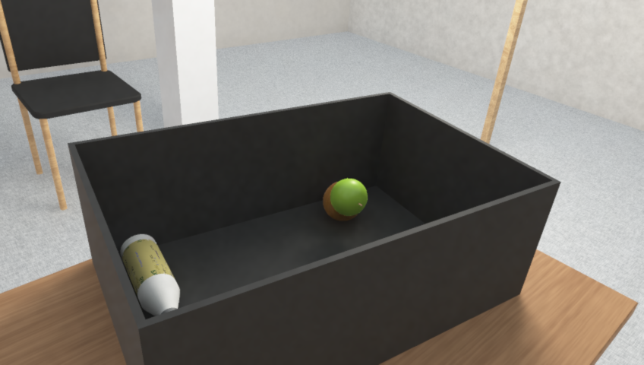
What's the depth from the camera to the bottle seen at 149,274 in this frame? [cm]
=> 71.9
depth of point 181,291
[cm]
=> 77.3
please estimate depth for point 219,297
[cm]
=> 46.6
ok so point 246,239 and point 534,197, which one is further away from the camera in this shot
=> point 246,239
